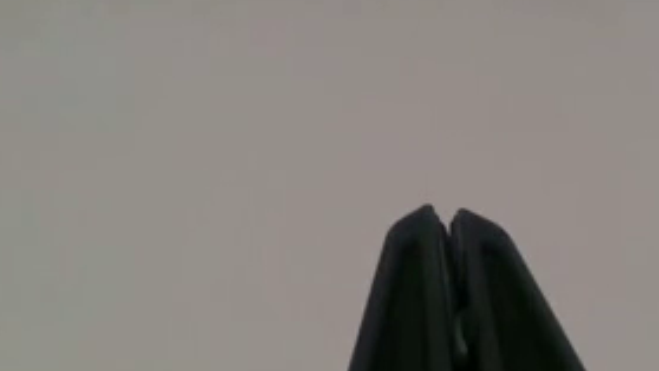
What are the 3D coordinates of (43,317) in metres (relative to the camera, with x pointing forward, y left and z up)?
(0.423, 0.152, -0.072)

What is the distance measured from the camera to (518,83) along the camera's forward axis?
57.4 cm

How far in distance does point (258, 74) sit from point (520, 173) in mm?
216

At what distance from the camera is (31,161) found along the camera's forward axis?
0.526 metres

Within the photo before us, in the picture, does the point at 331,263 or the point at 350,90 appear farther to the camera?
the point at 350,90

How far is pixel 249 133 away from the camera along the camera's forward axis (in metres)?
0.539

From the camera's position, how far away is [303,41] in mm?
629

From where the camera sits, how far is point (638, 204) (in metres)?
0.467

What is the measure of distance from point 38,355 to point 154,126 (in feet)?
0.645

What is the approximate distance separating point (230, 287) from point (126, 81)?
22.8cm

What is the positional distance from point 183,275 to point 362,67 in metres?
0.236

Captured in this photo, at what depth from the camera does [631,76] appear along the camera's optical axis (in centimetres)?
57.7

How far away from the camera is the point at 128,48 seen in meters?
0.628

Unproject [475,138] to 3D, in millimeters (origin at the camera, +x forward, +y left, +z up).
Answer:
(525, -101, 32)

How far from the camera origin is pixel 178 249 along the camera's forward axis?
0.456m

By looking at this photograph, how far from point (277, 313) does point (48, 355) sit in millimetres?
118

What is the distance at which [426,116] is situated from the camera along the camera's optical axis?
1.793ft

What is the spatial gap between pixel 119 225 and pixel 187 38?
8.46 inches

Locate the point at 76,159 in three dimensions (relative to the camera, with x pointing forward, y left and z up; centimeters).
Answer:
(52.4, 16.4, 1.6)

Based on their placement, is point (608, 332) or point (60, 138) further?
point (60, 138)

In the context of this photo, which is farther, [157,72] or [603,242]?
[157,72]
